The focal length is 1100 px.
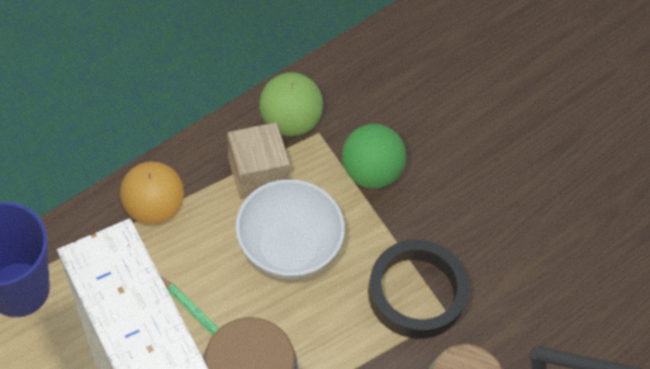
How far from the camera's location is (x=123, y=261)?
0.796 m

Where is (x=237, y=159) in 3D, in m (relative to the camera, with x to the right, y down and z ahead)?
(-0.089, -0.026, 1.117)

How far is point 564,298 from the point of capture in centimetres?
111.9

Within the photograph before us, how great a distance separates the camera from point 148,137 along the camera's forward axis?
6.586ft

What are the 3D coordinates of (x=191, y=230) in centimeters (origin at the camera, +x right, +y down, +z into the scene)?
(-13.7, 4.7, 113.1)

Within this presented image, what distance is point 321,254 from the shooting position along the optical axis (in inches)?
43.92

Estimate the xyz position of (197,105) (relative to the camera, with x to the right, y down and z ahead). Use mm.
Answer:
(-237, -146, 2049)

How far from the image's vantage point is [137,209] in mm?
1092

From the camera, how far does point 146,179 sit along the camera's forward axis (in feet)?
3.579

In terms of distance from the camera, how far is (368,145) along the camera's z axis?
3.674 feet

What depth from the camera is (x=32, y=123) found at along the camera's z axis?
6.584 feet

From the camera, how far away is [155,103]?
204.6cm
